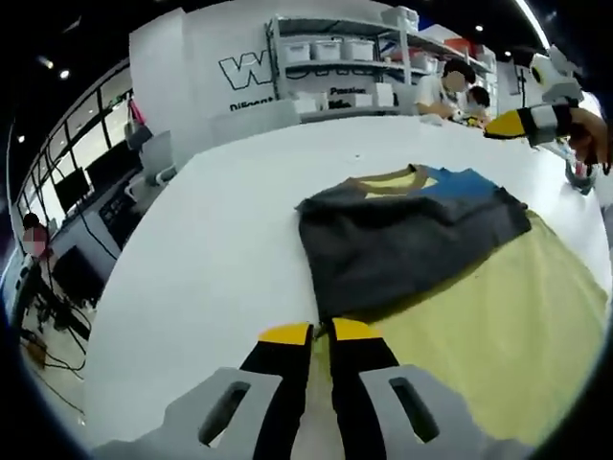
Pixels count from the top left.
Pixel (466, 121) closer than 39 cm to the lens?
No
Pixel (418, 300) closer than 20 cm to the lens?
Yes
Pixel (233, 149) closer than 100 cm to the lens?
Yes
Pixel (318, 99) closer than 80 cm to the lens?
No
